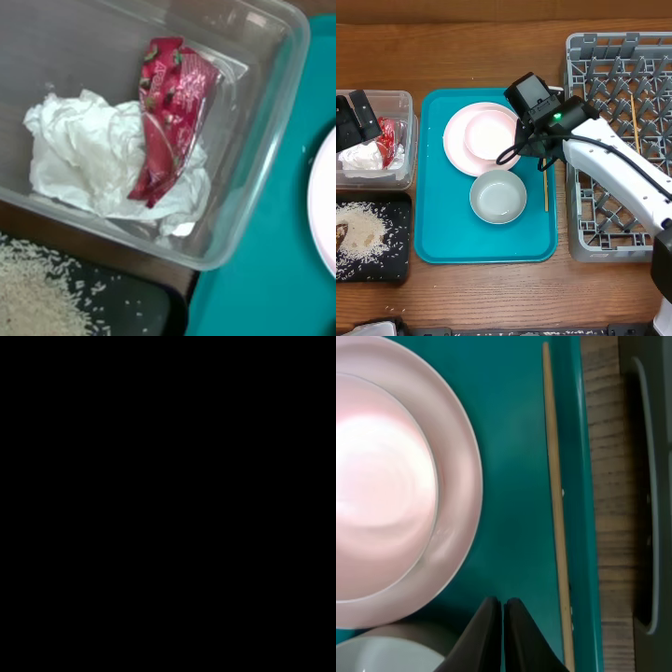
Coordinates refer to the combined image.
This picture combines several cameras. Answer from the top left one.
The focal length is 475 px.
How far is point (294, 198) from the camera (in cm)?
41.0
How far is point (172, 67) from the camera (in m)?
0.363
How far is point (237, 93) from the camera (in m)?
0.402
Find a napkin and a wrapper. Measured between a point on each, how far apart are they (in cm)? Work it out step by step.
Napkin: pixel (87, 150), depth: about 34.0 cm
Wrapper: pixel (166, 115), depth: about 35.1 cm
Offset across the image: about 6.2 cm
Depth offset = 35.1 - 34.0 = 1.1 cm
Straight-line distance = sqrt(offset across the image^2 + depth offset^2) = sqrt(6.2^2 + 1.1^2) = 6.3 cm
